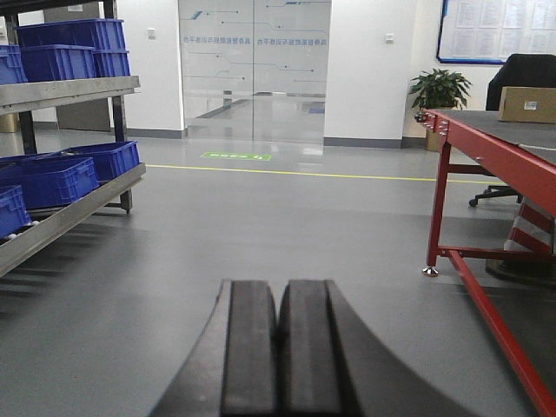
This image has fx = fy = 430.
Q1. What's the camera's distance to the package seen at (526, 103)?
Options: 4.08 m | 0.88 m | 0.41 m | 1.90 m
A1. 1.90 m

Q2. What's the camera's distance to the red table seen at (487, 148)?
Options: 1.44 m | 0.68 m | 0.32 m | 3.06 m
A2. 1.44 m

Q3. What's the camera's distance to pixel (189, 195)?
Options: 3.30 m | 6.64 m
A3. 3.30 m

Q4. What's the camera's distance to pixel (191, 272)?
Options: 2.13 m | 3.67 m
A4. 2.13 m

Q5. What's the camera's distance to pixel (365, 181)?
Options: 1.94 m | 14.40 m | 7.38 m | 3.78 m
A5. 3.78 m

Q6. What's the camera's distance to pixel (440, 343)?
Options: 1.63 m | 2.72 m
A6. 1.63 m

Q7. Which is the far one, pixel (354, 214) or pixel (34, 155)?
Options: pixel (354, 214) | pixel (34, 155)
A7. pixel (354, 214)

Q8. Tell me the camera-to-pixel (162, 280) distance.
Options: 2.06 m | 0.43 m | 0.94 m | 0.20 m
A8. 2.06 m

